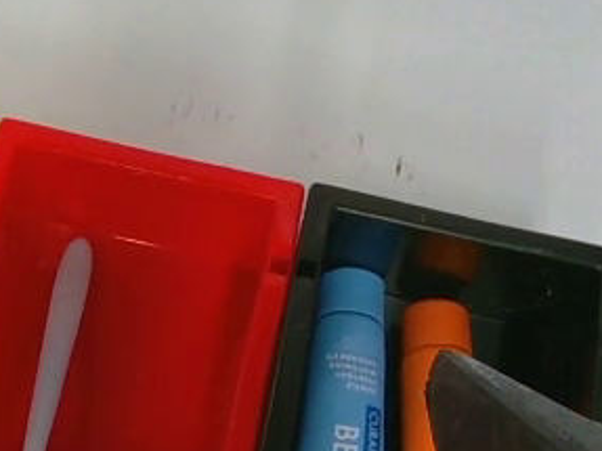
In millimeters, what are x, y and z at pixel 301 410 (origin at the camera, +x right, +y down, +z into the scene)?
(0, 74, 326)

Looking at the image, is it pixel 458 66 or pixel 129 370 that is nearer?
pixel 129 370

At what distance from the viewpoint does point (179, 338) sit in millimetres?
362

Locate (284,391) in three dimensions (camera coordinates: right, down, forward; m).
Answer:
(-0.006, 0.057, 0.281)

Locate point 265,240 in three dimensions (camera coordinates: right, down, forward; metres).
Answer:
(-0.014, 0.006, 0.316)

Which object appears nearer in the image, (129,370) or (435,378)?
(435,378)

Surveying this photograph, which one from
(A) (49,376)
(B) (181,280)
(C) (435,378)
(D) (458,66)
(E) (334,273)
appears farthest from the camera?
(D) (458,66)

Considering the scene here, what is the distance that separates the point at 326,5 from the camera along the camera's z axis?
1.451ft

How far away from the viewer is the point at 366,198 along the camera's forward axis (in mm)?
316

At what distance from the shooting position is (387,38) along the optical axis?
439 mm

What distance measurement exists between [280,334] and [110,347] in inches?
4.06

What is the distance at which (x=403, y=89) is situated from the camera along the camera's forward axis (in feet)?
1.404

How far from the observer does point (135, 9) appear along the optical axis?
0.427 meters

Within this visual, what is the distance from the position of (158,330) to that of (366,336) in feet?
0.304

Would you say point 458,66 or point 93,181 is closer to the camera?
point 93,181

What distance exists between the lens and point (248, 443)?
0.274m

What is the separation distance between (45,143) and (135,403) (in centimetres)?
11.9

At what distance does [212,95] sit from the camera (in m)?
0.413

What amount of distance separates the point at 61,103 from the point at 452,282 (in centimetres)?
20.6

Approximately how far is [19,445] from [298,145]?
0.193m

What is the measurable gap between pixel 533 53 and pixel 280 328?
23.5 centimetres

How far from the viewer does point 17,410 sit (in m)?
0.322

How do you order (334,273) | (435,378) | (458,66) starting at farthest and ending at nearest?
(458,66) → (334,273) → (435,378)
